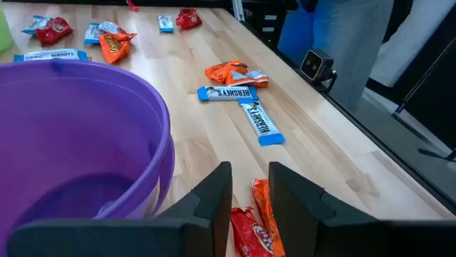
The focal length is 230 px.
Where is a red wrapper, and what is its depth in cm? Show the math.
Position in the image: (252, 238)
Edges: (234, 235), (265, 230)
Apparent size = √((265 − 234)² + (235 − 230)²) = 31 px
True size ≈ 2.8 cm
Depth = focal length × true size ÷ apparent size = 230 × 2.8 ÷ 31 = 20.8 cm
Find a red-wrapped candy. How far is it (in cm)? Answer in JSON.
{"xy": [187, 21], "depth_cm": 54.2}
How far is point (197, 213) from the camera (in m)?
0.060
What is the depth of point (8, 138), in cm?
17.0
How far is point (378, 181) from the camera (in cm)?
28.0
